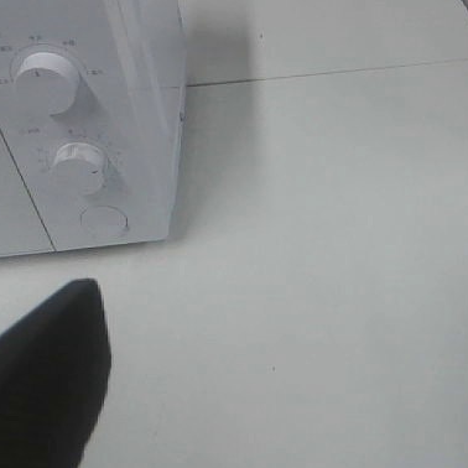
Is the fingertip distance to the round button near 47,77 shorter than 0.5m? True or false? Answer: true
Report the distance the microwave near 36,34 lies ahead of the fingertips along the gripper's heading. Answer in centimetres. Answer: 28.4
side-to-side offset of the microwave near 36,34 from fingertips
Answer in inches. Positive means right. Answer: -5.8
